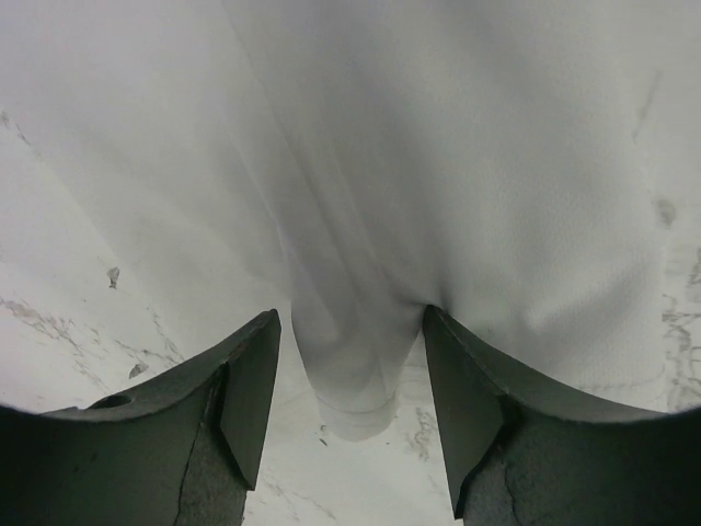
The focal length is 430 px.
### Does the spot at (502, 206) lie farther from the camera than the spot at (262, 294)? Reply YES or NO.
NO

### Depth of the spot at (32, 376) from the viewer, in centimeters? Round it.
29 centimeters

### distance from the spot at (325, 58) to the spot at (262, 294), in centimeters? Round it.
9 centimeters

